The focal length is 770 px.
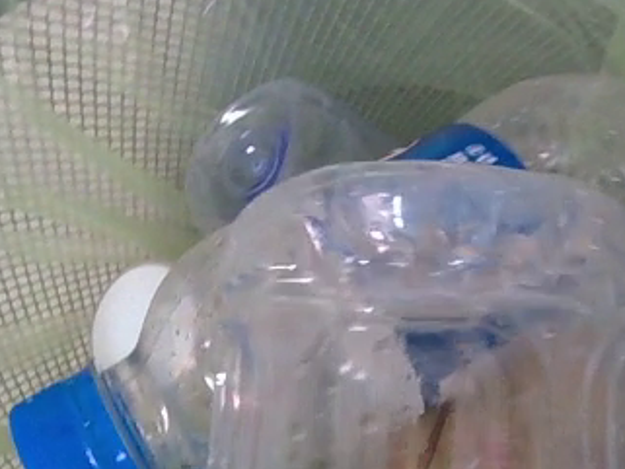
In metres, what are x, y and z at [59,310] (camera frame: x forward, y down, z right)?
(0.219, 0.021, -0.068)

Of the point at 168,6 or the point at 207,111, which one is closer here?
the point at 168,6

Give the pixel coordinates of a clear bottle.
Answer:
(425,372)

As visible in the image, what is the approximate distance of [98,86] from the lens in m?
0.190

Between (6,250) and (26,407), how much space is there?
0.057 meters

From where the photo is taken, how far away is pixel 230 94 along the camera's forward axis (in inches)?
8.07

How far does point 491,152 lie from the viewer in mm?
162

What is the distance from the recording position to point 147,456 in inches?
5.81

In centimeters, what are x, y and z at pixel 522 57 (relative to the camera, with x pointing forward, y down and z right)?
(17.7, -4.2, 5.0)

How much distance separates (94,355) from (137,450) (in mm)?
81

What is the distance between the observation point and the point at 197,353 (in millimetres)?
147

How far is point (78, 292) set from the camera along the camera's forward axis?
22.2 centimetres

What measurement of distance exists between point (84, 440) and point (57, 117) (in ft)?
0.264

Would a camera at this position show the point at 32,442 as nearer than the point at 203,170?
Yes

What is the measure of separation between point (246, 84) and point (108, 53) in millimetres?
35

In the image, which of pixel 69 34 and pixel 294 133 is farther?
pixel 294 133

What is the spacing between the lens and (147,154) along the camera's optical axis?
21.1cm

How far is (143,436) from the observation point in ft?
0.485
